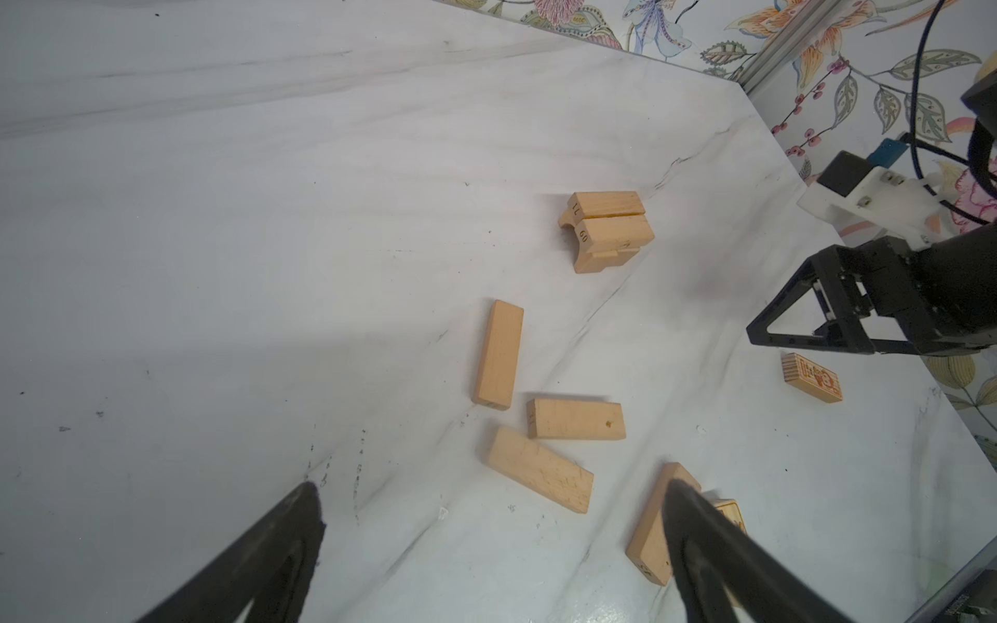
Question: Moving a pointer leftward across the image, is the plain wood block @ (500, 353) reached after the tan wood block @ (805, 375)?
Answer: yes

Question: Wedging a spacer between the tan wood block @ (805, 375) and the plain wood block @ (500, 353), should it be placed just right or left of the plain wood block @ (500, 353) in the image?
Answer: right

